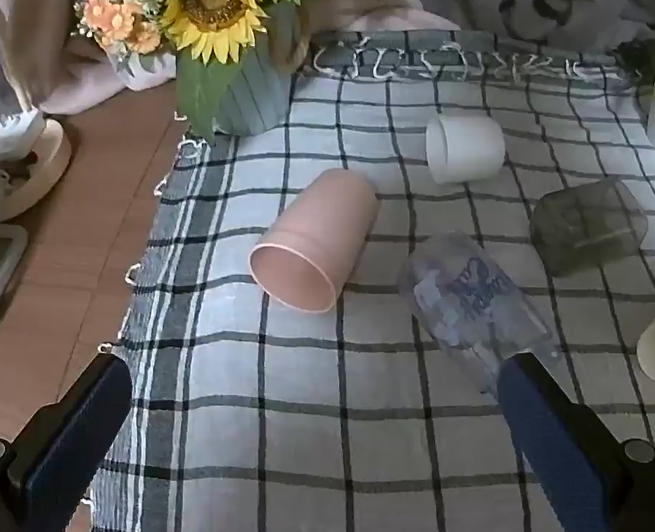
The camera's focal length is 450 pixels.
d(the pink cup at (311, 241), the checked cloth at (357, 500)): 18 centimeters.
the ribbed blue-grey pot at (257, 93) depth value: 44 centimeters.
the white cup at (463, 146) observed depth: 38 centimeters.
